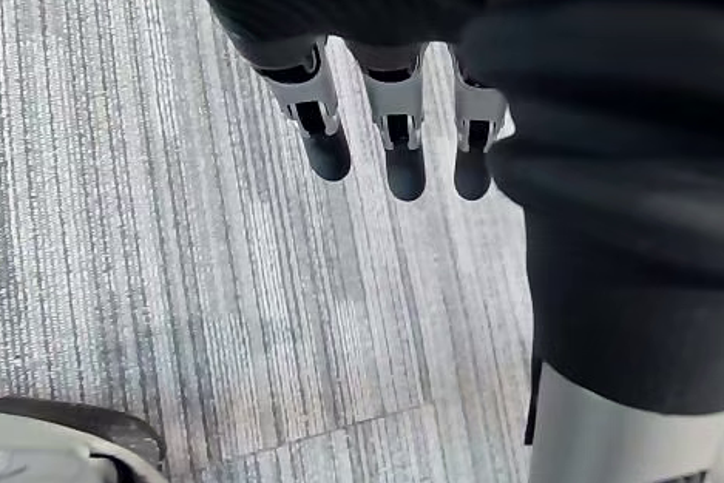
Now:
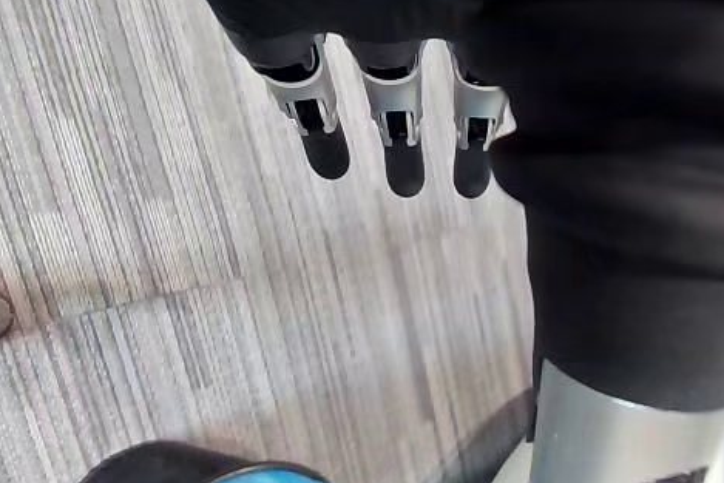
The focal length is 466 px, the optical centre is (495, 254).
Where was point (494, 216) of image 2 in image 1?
hidden
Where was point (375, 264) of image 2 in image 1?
hidden
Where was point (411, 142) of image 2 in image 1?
on the gripper
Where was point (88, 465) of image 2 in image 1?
out of view
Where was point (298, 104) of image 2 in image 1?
on the gripper
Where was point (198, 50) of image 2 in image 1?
hidden
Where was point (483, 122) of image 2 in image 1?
on the gripper
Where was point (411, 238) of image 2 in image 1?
hidden
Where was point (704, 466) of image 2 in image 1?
on the gripper
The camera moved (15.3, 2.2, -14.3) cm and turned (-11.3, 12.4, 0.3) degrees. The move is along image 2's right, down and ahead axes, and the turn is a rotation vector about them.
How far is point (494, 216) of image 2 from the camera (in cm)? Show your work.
Match in image 1: hidden, so can't triangulate
Depth by eye ≈ 92.9 cm
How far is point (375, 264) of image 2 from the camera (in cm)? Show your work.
Match in image 1: hidden, so can't triangulate
Depth by eye ≈ 70.5 cm
